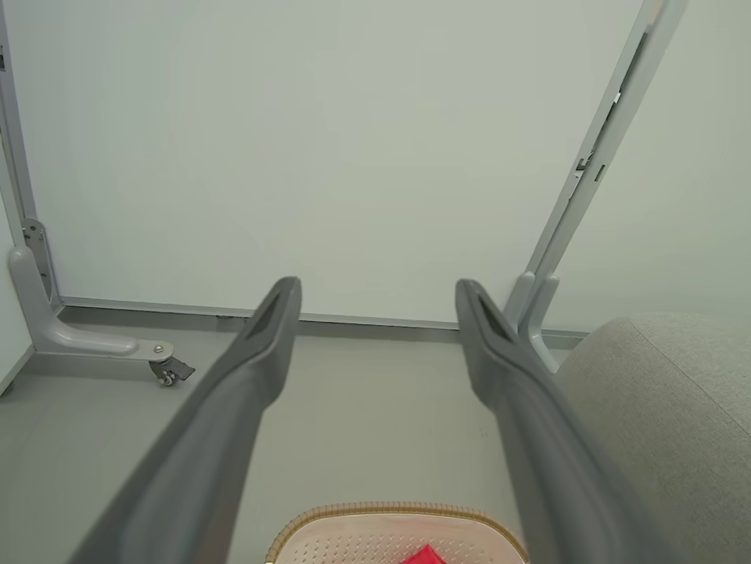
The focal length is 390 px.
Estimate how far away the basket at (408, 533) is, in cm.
44.2
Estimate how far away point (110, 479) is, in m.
0.541
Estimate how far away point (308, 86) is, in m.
0.607
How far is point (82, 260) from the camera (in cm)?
68.5
